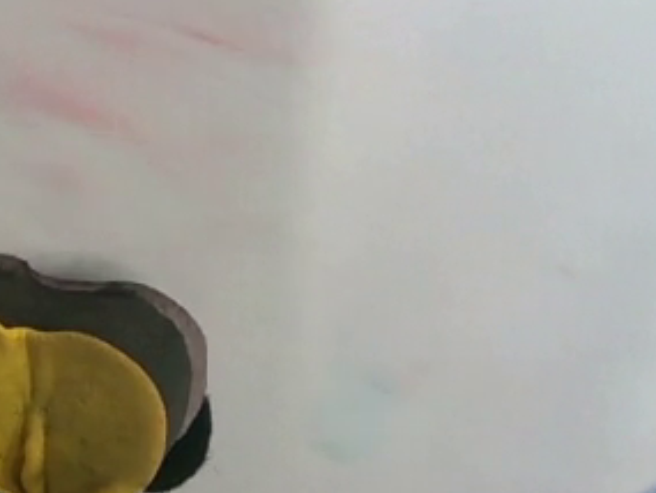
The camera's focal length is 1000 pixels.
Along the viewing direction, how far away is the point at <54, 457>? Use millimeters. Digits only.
112
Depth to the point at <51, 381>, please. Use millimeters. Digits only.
110
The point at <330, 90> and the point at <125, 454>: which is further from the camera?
point at <330, 90>
